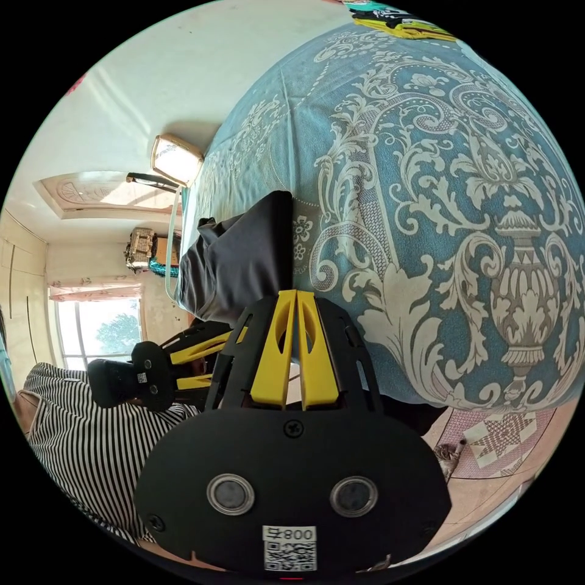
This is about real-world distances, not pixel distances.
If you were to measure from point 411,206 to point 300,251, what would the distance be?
0.467 ft

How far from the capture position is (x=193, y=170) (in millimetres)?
889

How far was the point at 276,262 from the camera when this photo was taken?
230mm

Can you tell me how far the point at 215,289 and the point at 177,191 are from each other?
4.160 ft

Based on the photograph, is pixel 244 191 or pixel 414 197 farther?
pixel 244 191

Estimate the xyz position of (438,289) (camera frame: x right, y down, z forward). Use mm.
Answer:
(117, -6, 107)

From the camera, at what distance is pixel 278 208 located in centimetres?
22.5

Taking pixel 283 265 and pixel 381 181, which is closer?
pixel 381 181

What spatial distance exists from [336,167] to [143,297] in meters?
3.783

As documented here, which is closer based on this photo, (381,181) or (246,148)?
(381,181)

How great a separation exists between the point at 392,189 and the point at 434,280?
0.094 m

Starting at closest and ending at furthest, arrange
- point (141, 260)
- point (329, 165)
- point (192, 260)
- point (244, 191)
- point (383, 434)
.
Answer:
point (383, 434)
point (329, 165)
point (244, 191)
point (192, 260)
point (141, 260)

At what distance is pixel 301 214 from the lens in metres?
0.222

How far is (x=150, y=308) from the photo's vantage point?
8.787 feet

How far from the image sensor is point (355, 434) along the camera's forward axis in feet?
0.137

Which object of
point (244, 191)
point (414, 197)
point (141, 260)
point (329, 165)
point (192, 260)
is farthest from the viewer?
point (141, 260)

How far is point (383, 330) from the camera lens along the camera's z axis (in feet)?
0.459

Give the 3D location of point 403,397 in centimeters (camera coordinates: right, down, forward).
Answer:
(10.4, 9.5, 12.4)

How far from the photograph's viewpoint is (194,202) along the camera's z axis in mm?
868

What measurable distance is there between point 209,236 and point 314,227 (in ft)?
1.227

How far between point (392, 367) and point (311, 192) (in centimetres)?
22.8

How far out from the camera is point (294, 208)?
0.232 m

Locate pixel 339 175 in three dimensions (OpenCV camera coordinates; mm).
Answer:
(57, -148, 175)
